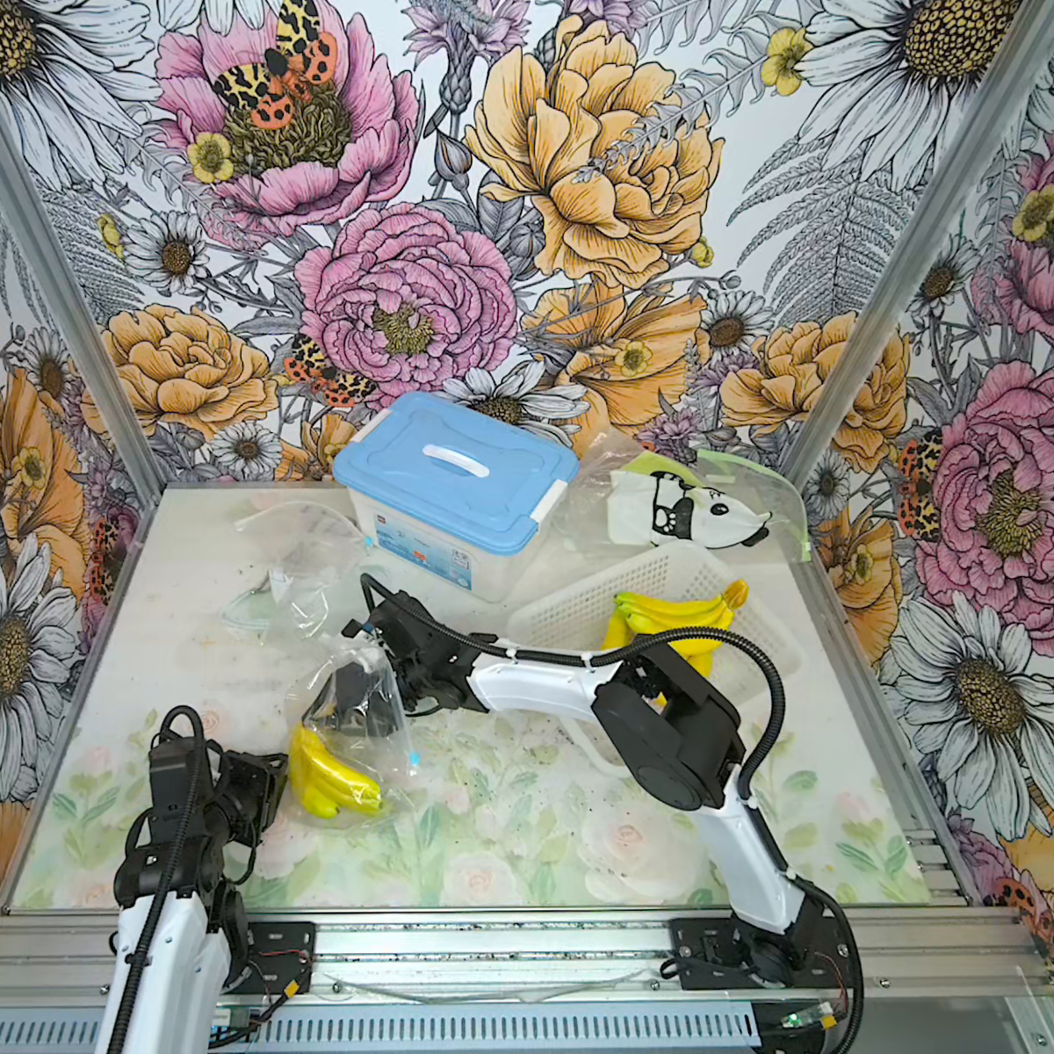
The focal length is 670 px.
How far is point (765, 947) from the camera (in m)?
0.659
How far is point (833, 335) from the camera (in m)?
1.054
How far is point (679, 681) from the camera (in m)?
0.578
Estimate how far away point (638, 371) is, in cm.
110.5
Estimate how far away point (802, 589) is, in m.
1.108
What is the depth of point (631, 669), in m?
0.595
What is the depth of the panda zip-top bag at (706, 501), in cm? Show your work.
Edges: (606, 491), (807, 511)
True span: about 32.3 cm
Apparent span = sqrt((807 - 606)^2 + (511 - 491)^2) = 202 px
Distance from the camera = focal length * true span / apparent span = 670 * 32.3 / 202 = 107.1 cm
